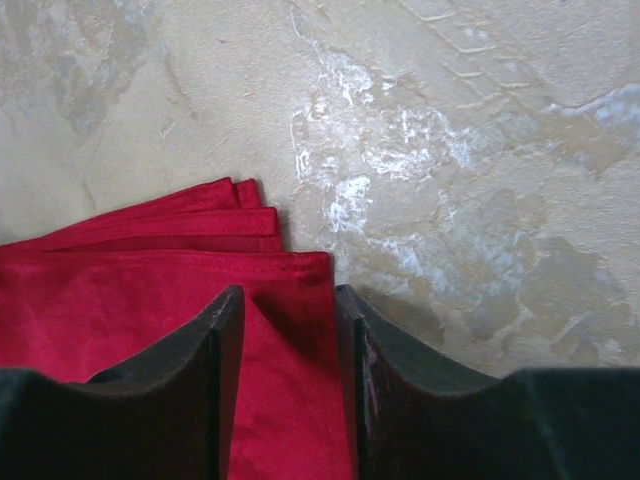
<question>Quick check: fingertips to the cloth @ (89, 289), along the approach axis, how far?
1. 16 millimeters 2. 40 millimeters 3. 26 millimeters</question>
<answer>2. 40 millimeters</answer>
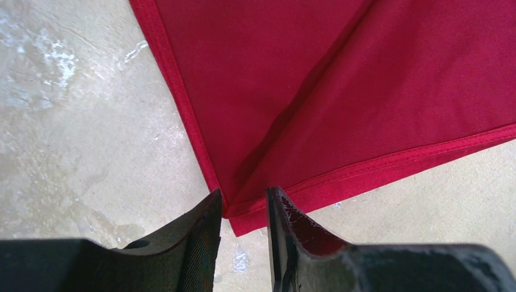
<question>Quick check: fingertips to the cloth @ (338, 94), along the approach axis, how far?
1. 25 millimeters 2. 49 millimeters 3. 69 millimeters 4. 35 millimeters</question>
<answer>2. 49 millimeters</answer>
